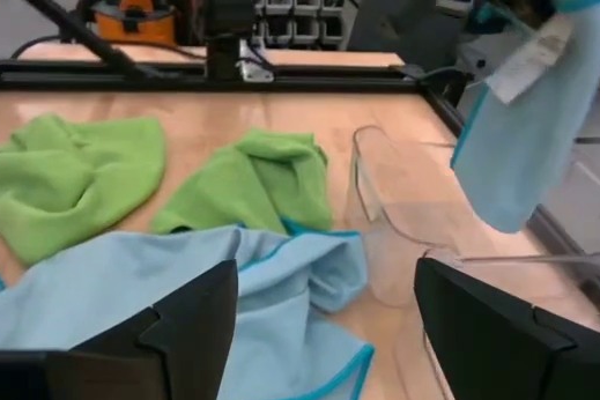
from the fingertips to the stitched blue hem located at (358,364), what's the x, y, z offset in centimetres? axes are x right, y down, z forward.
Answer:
(4.7, 10.9, 20.0)
